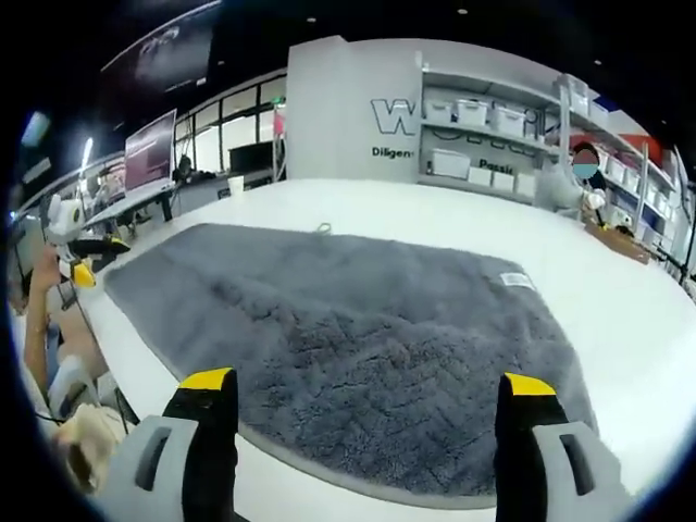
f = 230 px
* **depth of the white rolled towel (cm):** can't see any white rolled towel
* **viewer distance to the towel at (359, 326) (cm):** 19.6
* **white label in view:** Y
